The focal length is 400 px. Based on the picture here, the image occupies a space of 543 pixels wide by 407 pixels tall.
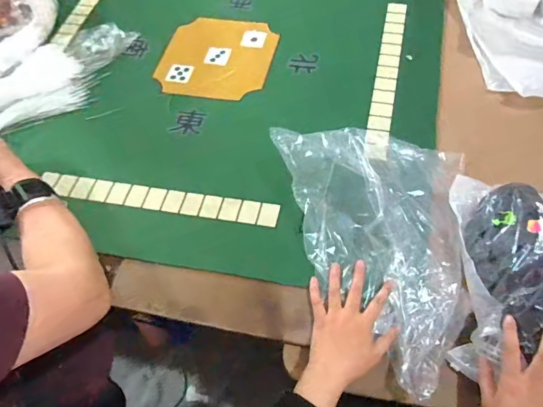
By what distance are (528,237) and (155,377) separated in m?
1.019

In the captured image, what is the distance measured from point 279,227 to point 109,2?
661 mm

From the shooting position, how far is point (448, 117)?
0.818m

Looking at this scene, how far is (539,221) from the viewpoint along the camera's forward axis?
0.442 meters

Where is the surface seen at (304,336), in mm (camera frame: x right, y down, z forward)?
(46, 177, 511)

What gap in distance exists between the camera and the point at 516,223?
1.485 feet

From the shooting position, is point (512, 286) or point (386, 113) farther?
point (386, 113)

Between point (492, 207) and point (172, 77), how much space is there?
60.0 centimetres

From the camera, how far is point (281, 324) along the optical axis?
522mm

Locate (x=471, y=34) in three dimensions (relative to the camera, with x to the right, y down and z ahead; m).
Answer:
(0.386, -0.322, 0.739)

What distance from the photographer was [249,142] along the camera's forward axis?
0.712m

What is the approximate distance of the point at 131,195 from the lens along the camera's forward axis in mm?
662

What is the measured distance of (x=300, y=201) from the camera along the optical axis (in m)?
0.559

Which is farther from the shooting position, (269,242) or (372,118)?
(372,118)

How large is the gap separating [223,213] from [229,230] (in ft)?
0.094

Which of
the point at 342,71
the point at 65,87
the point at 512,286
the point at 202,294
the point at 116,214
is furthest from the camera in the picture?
the point at 65,87

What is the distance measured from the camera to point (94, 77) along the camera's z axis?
805mm

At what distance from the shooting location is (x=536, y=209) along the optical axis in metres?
0.460

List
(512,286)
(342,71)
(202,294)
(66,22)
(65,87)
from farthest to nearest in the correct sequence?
1. (66,22)
2. (65,87)
3. (342,71)
4. (202,294)
5. (512,286)

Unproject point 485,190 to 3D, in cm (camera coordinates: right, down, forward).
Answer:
(30.7, -1.9, 53.0)

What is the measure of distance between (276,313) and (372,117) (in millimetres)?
366

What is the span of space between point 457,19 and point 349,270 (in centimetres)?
57.1

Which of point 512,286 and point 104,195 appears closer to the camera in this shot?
point 512,286
